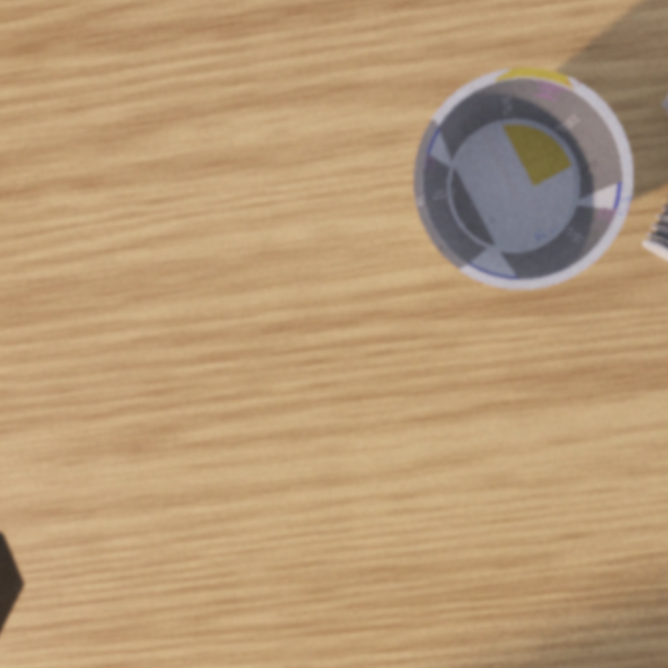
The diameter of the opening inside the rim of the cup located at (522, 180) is 5 cm.
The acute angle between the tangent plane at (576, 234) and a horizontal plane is 78°.
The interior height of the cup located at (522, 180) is 4 cm.
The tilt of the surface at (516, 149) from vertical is 90°.
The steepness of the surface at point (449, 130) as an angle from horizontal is 79°.
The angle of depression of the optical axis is 79°.
